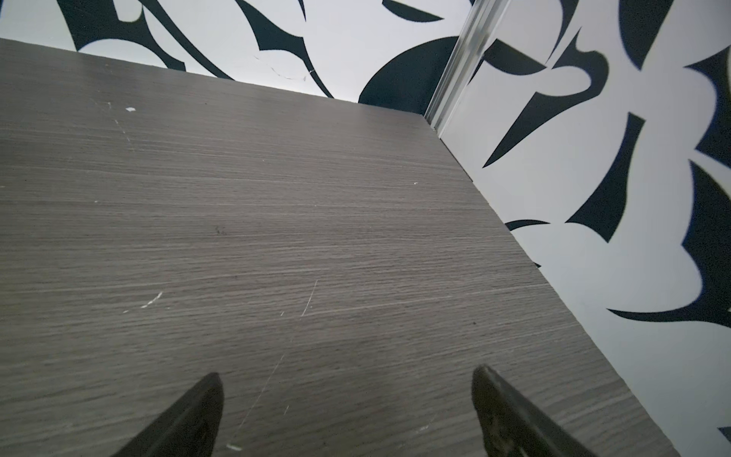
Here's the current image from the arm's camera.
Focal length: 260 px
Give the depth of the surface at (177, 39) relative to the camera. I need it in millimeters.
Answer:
333 mm.
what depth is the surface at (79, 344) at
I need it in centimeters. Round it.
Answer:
13 cm.
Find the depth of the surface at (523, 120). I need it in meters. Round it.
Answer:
0.34 m.
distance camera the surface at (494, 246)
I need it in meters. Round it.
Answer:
0.27 m.
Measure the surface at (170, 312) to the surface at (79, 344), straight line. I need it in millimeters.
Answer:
38 mm.
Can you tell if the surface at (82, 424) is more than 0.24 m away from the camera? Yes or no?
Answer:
No.
